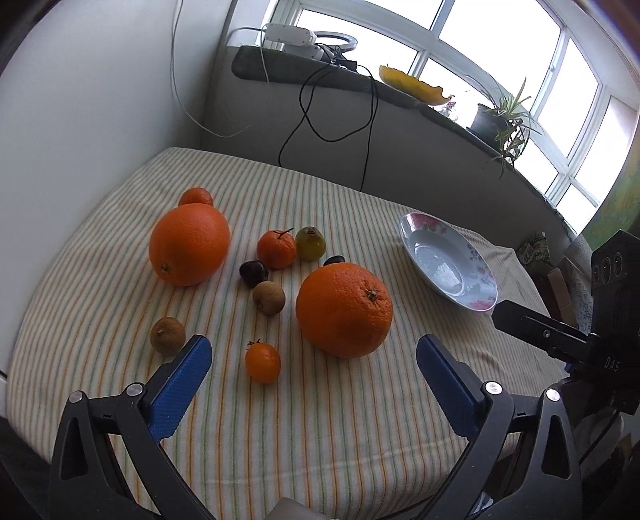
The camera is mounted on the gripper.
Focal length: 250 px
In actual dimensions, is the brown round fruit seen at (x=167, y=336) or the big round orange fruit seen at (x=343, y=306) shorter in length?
brown round fruit
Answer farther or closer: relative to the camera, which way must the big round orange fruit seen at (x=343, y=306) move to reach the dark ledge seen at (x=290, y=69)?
farther
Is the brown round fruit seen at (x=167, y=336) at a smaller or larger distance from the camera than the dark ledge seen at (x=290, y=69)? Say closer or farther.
closer
